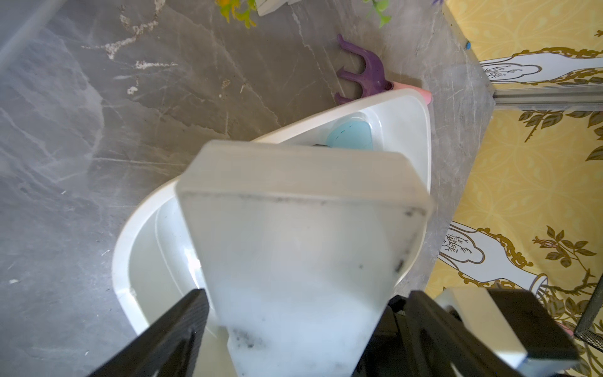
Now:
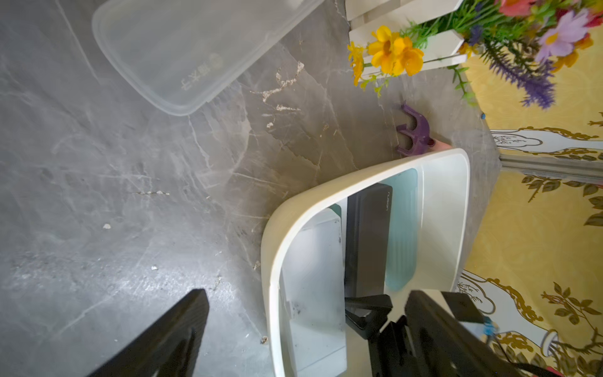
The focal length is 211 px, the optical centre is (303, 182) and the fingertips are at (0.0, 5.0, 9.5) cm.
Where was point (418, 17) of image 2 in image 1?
out of view
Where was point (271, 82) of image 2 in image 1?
[114, 29]
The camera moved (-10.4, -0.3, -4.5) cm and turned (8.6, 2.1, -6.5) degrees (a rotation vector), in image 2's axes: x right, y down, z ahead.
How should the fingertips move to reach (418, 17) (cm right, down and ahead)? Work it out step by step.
In image 1: out of view, so can't triangulate
Depth by eye ≈ 18.8 cm
Right of the camera ≈ 10.3 cm
Down from the camera ≈ -13.9 cm
From the fingertips = (right, down, depth) - fingertips = (10.3, -13.9, 18.8) - (0.0, 5.0, 9.5) = (10.3, -18.9, 9.3) cm
Between the fingers? no
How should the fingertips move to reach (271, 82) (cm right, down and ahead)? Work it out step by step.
In image 1: (114, 29)
Lens distortion: small
Without the rotation = (114, 29) rotated by (-8.6, -2.1, 6.5) degrees = (135, 50)
Parallax in x = 135 - 271 = -136 px
Pixels from centre = 135 - 303 = -168 px
Depth = (focal length · move right - pixels from centre · move ahead) / parallax = (211 · (-10.4) - (-168) · (-4.5)) / (-136) = (-2194.4 - 756) / (-136) = -2950.4 / (-136) = 21.7 cm
Right of the camera ≈ -3.3 cm
Down from the camera ≈ -9.7 cm
From the fingertips = (right, down, depth) - fingertips = (-3.3, -9.7, 21.7) - (0.0, 5.0, 9.5) = (-3.3, -14.7, 12.2) cm
Between the fingers? no
